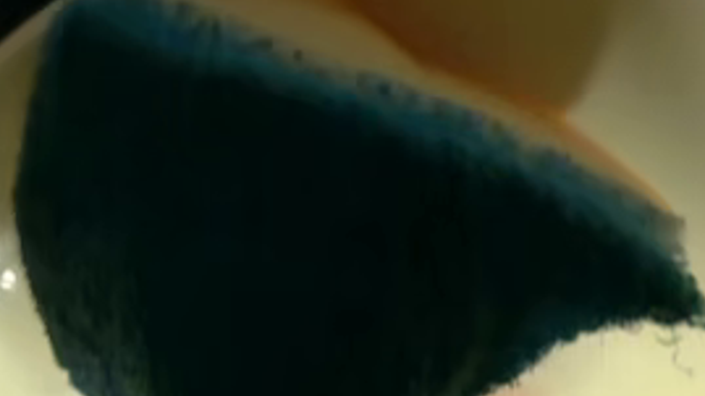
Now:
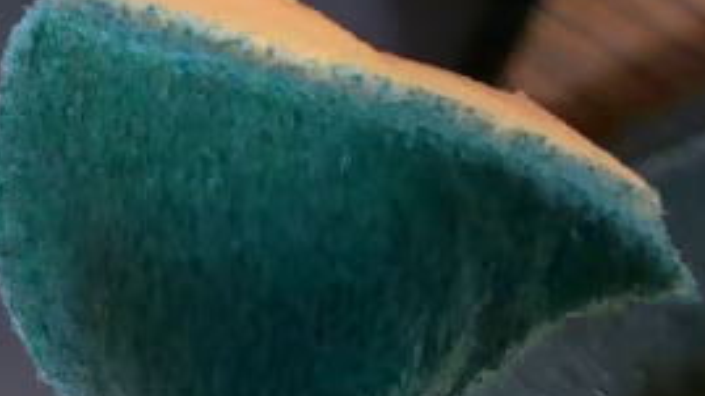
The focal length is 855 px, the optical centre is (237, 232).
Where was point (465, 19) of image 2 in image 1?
out of view
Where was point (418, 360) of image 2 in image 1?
on the gripper
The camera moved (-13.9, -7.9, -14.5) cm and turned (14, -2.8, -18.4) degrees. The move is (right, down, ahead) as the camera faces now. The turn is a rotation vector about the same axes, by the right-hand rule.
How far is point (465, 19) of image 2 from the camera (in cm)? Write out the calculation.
Match in image 1: out of view, so can't triangulate
Depth by eye ≈ 24.0 cm
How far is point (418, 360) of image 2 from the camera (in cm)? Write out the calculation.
Match in image 1: it moves with the camera, so can't triangulate
Depth by eye ≈ 8.0 cm
